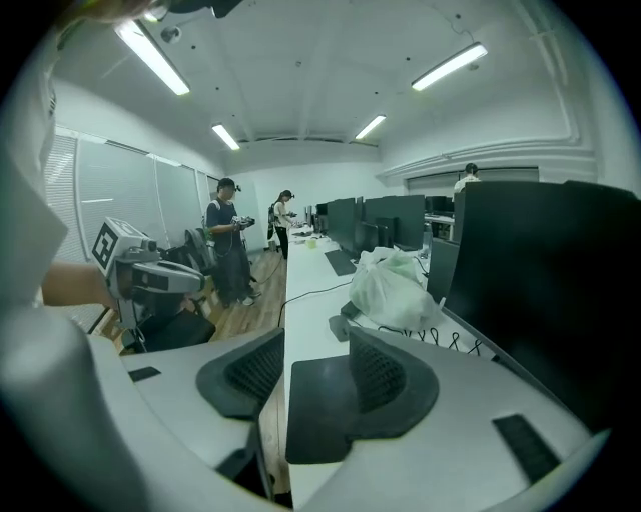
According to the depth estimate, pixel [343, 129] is 12.1 feet from the camera.
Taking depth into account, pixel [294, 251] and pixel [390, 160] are 14.7 feet apart.
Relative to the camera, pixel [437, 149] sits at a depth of 7.7 feet.
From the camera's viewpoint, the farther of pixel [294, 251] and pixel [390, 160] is pixel [390, 160].
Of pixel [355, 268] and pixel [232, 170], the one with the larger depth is pixel [232, 170].
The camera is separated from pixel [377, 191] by 15.4 feet.
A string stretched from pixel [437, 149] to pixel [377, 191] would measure 8.0 feet.
